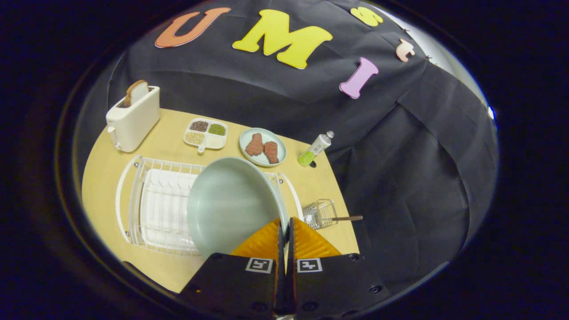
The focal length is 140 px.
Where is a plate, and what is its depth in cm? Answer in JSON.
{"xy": [259, 159], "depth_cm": 55.0}
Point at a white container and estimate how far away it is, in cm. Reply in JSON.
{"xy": [322, 142], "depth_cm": 56.0}
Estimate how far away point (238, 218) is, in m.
0.167
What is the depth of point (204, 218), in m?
0.167
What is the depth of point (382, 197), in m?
0.799
